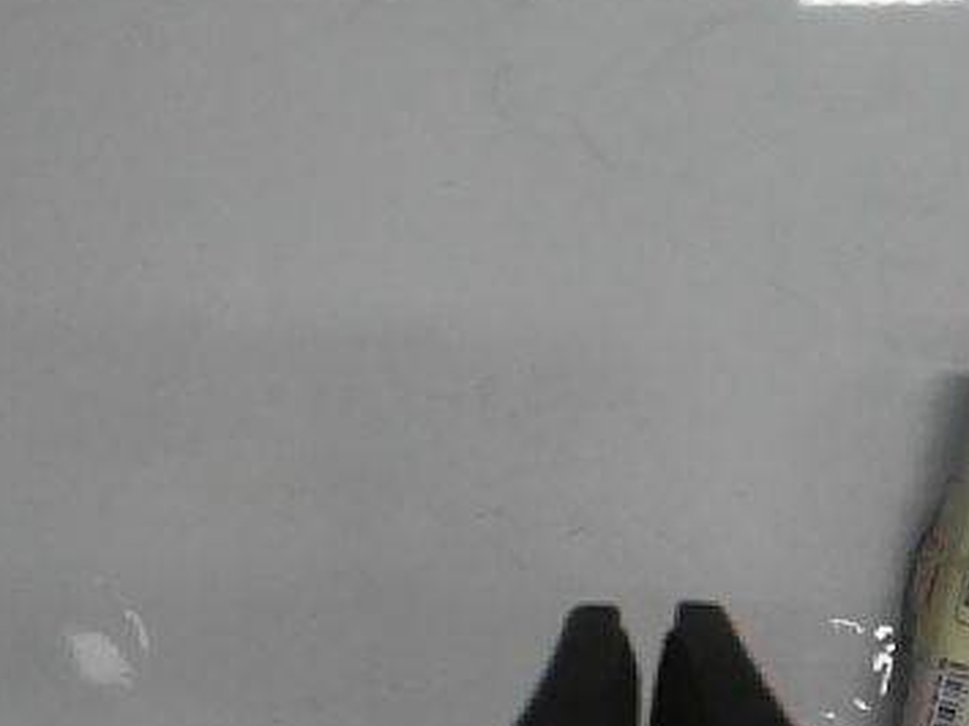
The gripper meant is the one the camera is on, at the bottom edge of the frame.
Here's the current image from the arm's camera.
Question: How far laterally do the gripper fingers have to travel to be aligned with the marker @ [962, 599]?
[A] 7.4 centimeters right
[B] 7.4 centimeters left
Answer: [A] 7.4 centimeters right

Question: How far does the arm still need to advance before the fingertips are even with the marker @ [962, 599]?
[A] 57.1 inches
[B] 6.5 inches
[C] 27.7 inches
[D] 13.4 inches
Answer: [B] 6.5 inches

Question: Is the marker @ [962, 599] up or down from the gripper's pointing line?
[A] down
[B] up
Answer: [A] down

